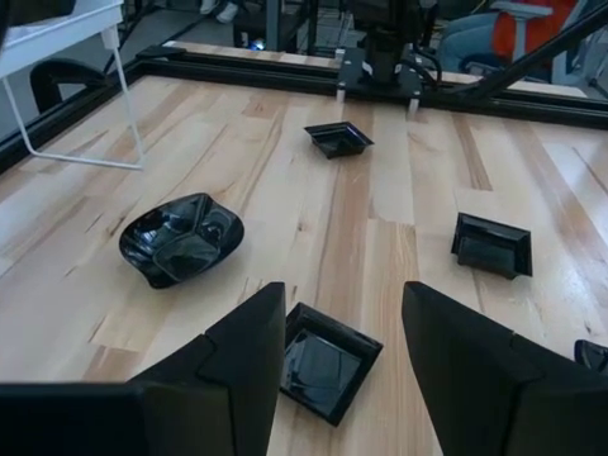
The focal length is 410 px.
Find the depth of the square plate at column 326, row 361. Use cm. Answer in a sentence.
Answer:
The estimated depth of the square plate at column 326, row 361 from the camera is 24.9 cm.
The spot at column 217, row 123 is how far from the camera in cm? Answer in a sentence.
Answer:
From the viewpoint of this photo, the spot at column 217, row 123 is 51.9 cm away.
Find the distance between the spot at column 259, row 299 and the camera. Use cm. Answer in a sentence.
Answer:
The distance between the lens and the spot at column 259, row 299 is 9.3 cm.
